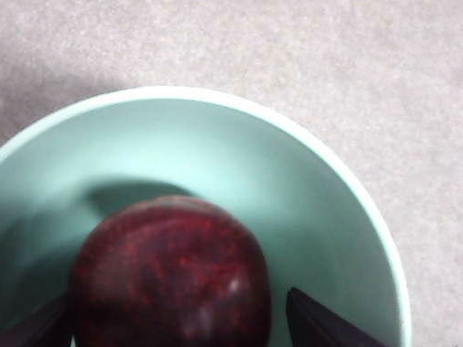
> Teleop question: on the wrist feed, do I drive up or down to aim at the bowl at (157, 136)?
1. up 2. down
1
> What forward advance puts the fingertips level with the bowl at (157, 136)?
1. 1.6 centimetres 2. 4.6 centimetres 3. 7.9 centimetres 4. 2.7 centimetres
4
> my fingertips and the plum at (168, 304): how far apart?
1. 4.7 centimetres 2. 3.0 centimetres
2
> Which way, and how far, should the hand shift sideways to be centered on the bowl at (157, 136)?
Left 0.9 centimetres.
